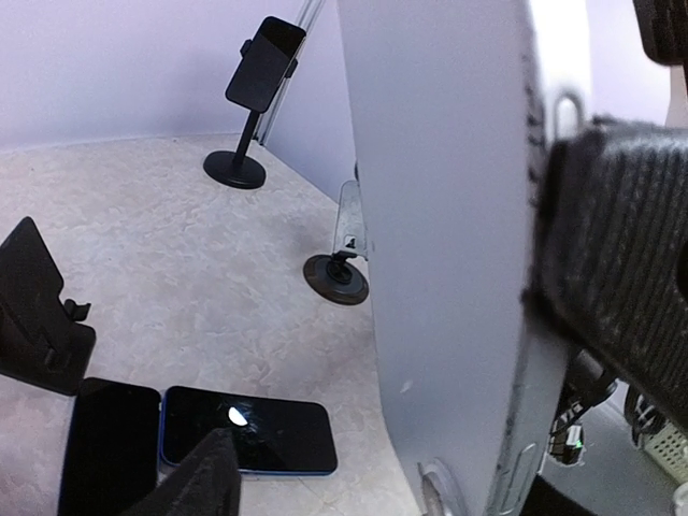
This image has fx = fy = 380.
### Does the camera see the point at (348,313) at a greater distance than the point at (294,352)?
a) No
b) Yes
b) Yes

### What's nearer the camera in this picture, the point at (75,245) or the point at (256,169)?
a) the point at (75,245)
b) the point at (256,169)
a) the point at (75,245)

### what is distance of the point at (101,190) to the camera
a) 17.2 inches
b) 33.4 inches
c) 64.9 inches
a) 17.2 inches

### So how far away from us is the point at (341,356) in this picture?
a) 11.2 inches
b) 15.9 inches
b) 15.9 inches

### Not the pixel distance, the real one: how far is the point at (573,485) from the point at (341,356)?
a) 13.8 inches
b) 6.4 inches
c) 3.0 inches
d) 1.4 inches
a) 13.8 inches

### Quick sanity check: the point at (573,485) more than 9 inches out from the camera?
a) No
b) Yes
b) Yes

